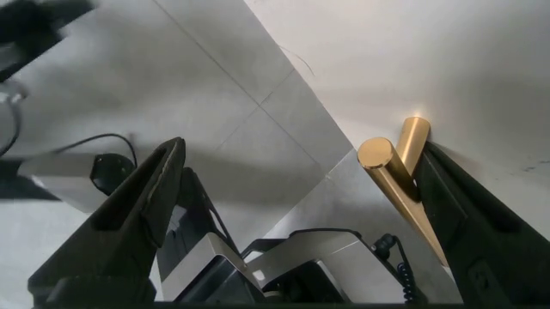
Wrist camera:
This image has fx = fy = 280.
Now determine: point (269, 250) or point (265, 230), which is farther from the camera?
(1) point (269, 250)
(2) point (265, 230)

2

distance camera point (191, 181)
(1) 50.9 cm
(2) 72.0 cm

2

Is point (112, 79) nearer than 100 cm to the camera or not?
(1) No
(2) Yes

2

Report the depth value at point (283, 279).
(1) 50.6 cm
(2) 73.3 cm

2

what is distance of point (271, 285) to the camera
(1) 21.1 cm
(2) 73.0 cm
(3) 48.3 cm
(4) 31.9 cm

2

